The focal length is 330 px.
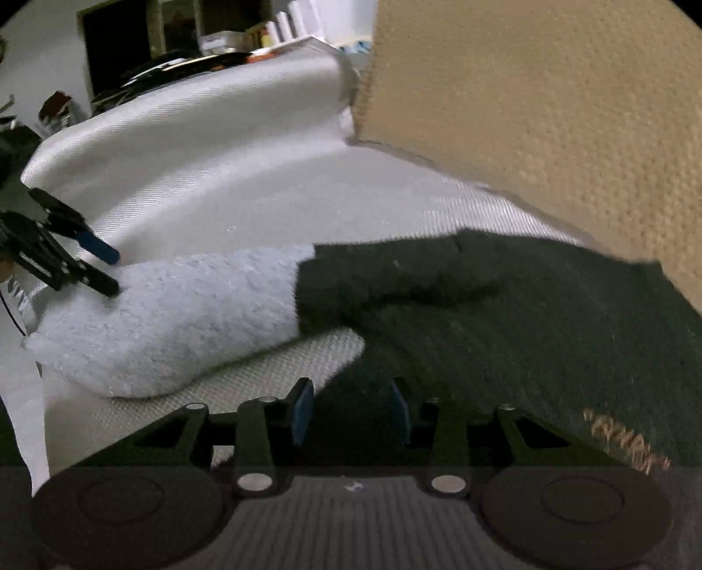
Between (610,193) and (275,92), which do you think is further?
(275,92)

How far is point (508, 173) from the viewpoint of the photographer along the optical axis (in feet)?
0.96

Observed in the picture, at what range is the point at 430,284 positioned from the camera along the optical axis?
0.20 meters

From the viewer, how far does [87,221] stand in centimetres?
33.4

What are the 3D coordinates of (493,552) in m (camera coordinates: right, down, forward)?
(0.021, 0.037, 0.036)

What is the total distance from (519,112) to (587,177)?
4.01 inches

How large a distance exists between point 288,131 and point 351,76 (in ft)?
0.44

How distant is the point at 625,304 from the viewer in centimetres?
17.6

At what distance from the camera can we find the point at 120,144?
309 millimetres

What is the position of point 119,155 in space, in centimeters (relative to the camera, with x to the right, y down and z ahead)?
(-31.1, -20.5, 31.8)

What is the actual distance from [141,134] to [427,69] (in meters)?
0.38

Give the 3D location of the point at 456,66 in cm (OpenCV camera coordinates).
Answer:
(12.1, -28.3, 28.9)

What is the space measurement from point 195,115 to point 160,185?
10.9 cm

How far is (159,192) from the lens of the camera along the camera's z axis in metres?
0.38

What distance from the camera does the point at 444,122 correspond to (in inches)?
13.07

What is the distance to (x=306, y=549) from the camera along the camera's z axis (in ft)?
0.13

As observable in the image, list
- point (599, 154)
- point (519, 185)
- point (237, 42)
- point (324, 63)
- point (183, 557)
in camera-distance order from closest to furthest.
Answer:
point (183, 557)
point (599, 154)
point (519, 185)
point (324, 63)
point (237, 42)

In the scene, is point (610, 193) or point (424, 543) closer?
point (424, 543)

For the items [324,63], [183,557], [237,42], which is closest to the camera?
[183,557]

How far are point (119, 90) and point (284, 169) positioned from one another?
1.557 ft

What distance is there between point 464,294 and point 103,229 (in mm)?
452

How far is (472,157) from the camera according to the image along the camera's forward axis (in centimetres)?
32.1
